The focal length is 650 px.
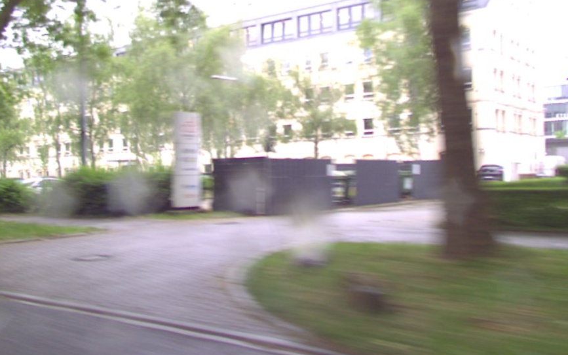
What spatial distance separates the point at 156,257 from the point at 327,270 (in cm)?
396

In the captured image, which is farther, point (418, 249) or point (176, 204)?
point (176, 204)

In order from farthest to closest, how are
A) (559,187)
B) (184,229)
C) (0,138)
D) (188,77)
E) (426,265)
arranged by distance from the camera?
1. (0,138)
2. (188,77)
3. (184,229)
4. (559,187)
5. (426,265)

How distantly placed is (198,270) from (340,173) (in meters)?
18.2

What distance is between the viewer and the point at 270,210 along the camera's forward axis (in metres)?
21.3

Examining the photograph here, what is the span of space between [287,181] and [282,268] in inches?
518

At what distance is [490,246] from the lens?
902cm

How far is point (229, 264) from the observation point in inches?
399

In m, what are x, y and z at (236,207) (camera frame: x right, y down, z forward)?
(-1.62, 0.97, 21.97)

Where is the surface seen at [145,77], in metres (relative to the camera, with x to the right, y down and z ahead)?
(-8.16, -5.73, 38.07)

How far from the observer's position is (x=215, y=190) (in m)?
22.4

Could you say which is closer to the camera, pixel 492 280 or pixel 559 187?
pixel 492 280

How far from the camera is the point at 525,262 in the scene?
27.7 ft

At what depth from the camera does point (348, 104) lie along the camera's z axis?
68249mm

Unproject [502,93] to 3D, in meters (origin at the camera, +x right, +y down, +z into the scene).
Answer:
(20.83, -7.78, 63.88)

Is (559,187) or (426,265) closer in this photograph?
(426,265)

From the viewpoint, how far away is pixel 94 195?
73.0 ft

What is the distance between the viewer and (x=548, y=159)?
67.9m

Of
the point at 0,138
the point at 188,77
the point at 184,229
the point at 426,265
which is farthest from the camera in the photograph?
the point at 0,138

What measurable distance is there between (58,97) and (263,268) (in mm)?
43926

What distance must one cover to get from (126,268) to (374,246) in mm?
3920

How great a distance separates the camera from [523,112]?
227ft

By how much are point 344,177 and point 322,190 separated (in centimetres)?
440
